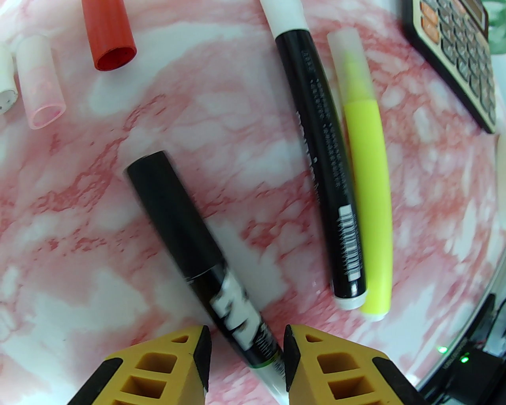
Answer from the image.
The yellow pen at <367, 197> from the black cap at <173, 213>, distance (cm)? 7.5 centimetres
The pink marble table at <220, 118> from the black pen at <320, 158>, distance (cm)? 3.7 centimetres
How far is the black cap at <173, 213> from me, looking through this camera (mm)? 75 millimetres, roughly.
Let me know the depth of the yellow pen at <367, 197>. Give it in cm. The camera is 10.0 centimetres from the yellow pen at <367, 197>.
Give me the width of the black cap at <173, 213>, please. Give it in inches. 0.5 inches
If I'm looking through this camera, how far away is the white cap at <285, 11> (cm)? That's 8.2 centimetres.
